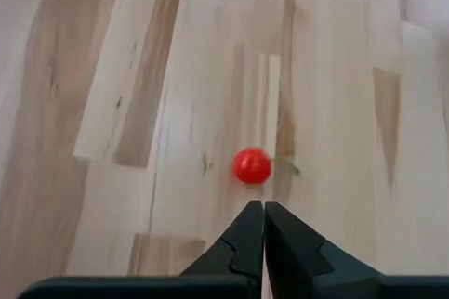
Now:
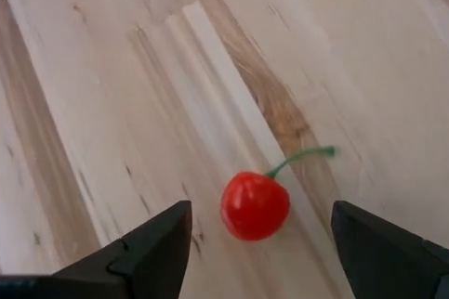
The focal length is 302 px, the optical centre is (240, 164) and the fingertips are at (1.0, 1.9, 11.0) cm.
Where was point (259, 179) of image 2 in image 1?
[262, 158]
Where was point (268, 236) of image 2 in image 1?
[252, 183]
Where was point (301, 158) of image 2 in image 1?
[281, 166]
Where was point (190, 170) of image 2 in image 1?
[224, 132]
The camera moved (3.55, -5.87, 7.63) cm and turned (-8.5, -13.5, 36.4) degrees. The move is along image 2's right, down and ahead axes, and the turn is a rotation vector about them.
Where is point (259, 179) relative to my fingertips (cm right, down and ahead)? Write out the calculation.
Match in image 1: (262, 158)
Lens distortion: small
Without the rotation = (262, 158) rotated by (8.5, 13.5, -36.4) degrees = (309, 79)
Shift in y = 79 - 179 = -100 px
Pixels from centre = 79 - 164 = -85 px
Depth = (focal length * move down - pixels from centre * move ahead) / shift = (302 * (-5.87) - (-85) * 7.63) / (-100) = (-1772.74 - (-648.55)) / (-100) = -1124.19 / (-100) = 11.2 cm
Right of the camera = (x - centre x) * depth / focal length = (259 - 240) * 11.2 / 302 = 0.7 cm
Down from the camera = (y - centre y) * depth / focal length = (179 - 164) * 11.2 / 302 = 0.6 cm
Offset = (right, down, depth) - fingertips = (0.7, 0.6, 11.2) - (1.0, 1.9, 11.0) = (-0.3, -1.3, 0.2) cm
If I closed now, would that point be between the fingertips? maybe
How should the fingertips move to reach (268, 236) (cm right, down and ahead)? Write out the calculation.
Match in image 1: (252, 183)
Lens distortion: small
Without the rotation = (252, 183) rotated by (8.5, 13.5, -36.4) degrees = (316, 107)
Shift in y = 107 - 236 = -129 px
Pixels from centre = 107 - 164 = -57 px
Depth = (focal length * move down - pixels from centre * move ahead) / shift = (302 * (-5.87) - (-57) * 7.63) / (-129) = (-1772.74 - (-434.91)) / (-129) = -1337.83 / (-129) = 10.4 cm
Right of the camera = (x - centre x) * depth / focal length = (268 - 240) * 10.4 / 302 = 1.0 cm
Down from the camera = (y - centre y) * depth / focal length = (236 - 164) * 10.4 / 302 = 2.5 cm
Offset = (right, down, depth) - fingertips = (1.0, 2.5, 10.4) - (1.0, 1.9, 11.0) = (0.0, 0.6, -0.6) cm
If I closed now, would that point be between the fingertips? yes
